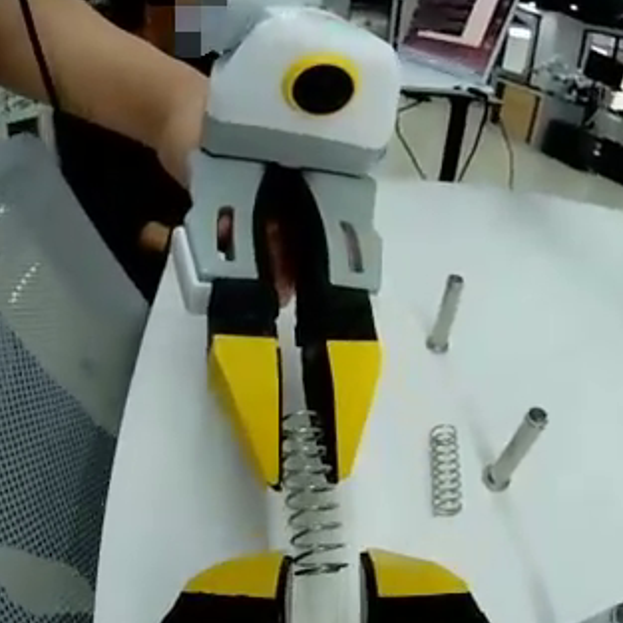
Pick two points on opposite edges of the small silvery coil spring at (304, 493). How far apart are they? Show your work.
Real size ≈ 1.5 cm
Opposite edges: (286, 495), (333, 490)
Size in the image = √((333 - 286)² + (495 - 490)²) = 47 px
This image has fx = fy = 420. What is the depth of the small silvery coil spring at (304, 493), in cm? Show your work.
Distance = focal length × real size / size in the image = 420 × 1.5 / 47 = 13.4 cm
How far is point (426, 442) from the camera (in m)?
0.237
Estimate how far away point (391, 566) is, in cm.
9.8
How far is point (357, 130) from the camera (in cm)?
14.1
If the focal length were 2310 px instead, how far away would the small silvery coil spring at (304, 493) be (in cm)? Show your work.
Distance = focal length × real size / size in the image = 2310 × 1.5 / 47 = 73.7 cm
